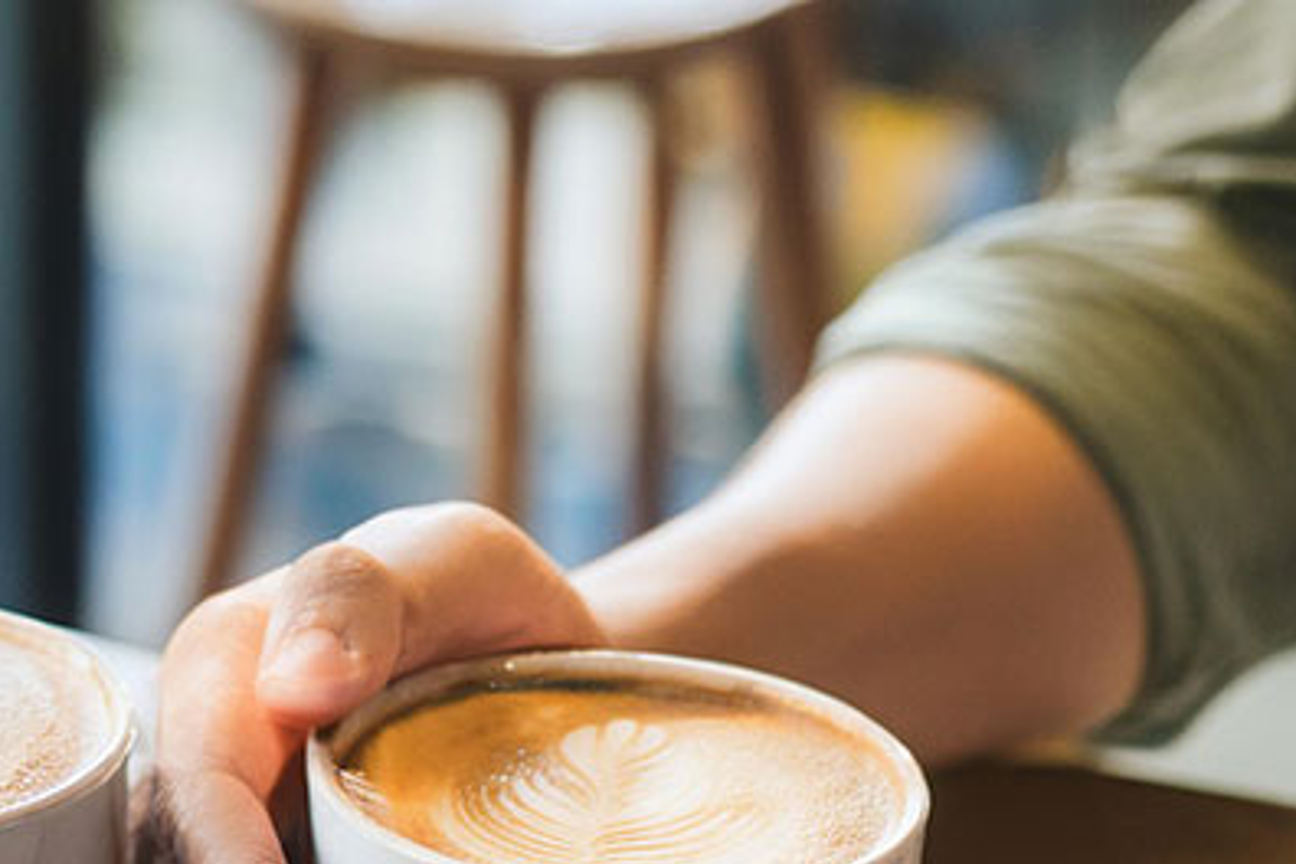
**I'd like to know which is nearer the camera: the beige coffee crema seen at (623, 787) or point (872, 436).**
the beige coffee crema seen at (623, 787)

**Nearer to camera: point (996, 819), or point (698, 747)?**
Point (698, 747), it seems.

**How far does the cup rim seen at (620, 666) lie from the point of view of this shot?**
The cup rim seen at (620, 666) sits about 61.0 cm away.

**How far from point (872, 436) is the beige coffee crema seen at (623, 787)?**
Looks like 19.0 cm.

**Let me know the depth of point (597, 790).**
That's 57.8 cm.

